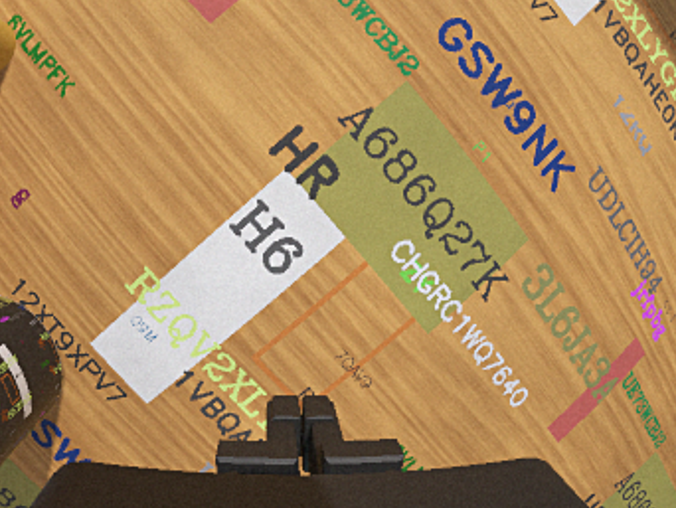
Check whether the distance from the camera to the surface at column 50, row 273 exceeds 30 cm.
Nope.

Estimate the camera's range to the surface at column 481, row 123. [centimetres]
Approx. 23 cm.

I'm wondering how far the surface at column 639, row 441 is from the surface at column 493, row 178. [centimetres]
Approx. 21 cm.

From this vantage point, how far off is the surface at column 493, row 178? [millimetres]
Approx. 239 mm.

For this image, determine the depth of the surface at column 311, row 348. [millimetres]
Approx. 241 mm.

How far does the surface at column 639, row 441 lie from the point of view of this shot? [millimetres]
Approx. 284 mm.

